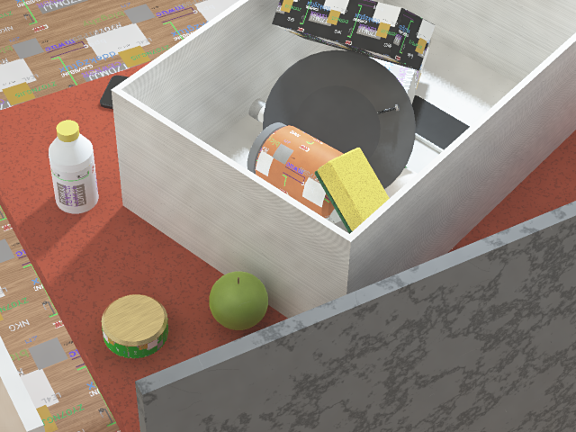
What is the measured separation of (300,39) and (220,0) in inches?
51.97

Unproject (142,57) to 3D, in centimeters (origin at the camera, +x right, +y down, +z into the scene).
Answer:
(-34.3, -37.5, 318.8)

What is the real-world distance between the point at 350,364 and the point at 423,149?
49.7 centimetres

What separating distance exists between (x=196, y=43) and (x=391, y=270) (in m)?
0.41

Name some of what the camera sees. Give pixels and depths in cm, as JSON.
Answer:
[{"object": "bottle", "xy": [73, 169], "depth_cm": 184.3}, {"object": "plate", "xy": [347, 108], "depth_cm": 187.9}]

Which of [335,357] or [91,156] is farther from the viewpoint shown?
[91,156]

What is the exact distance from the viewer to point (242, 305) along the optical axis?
172.3 centimetres

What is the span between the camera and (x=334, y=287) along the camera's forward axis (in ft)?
5.47

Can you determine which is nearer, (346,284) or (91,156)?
(346,284)

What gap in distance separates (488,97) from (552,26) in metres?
0.16

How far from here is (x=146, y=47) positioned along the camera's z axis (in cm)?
321.3

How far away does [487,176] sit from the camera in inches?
72.56

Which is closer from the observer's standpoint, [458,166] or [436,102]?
[458,166]

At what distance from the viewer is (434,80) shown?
2.11 metres

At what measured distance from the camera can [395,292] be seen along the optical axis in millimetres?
1550

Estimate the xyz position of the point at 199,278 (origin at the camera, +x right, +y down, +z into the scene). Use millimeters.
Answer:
(-120, 85, 1831)

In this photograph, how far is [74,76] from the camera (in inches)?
123.54

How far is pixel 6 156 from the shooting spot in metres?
1.98
